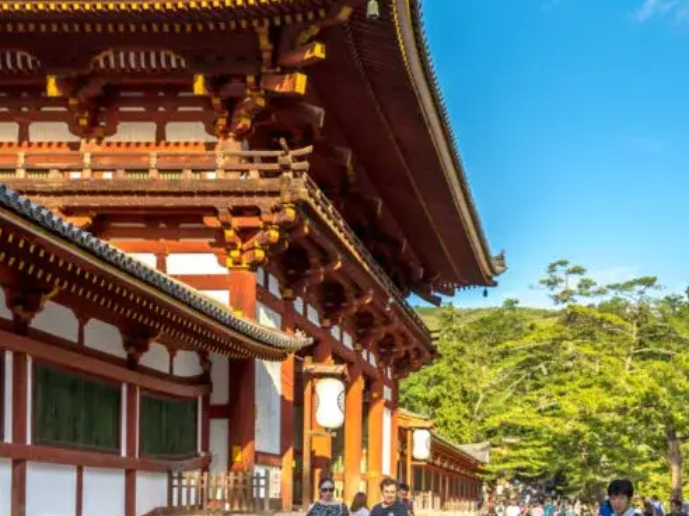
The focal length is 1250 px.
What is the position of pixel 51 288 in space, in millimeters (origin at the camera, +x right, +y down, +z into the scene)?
(-3601, 378, 15354)

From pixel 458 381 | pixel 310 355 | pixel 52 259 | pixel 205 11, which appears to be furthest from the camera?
pixel 458 381

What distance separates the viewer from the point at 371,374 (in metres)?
34.9

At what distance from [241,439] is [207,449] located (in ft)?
2.41

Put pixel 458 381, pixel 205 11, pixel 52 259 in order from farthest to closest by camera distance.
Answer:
pixel 458 381, pixel 205 11, pixel 52 259

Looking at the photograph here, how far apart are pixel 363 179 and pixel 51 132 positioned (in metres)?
8.36

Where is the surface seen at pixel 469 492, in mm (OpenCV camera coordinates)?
(6820, 12797, 68035)

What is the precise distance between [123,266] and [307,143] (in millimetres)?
9010

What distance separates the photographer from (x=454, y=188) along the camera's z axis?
29.3 metres

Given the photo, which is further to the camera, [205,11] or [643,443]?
[643,443]

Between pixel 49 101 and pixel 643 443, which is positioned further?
pixel 643 443

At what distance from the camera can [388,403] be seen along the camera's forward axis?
39176 mm

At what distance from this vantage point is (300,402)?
2886cm

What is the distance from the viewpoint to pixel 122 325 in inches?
737

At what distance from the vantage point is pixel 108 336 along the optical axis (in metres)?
18.5

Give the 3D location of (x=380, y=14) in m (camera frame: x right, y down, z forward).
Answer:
(0.56, -3.79, 19.50)

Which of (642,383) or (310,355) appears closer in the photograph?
(310,355)

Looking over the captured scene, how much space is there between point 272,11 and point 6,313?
6649 mm

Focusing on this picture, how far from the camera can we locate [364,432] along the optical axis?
35.6 m

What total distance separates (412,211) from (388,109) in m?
8.39

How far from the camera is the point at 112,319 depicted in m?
18.3

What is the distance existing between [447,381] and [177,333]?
51.1 m

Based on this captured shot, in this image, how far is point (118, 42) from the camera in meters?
20.3
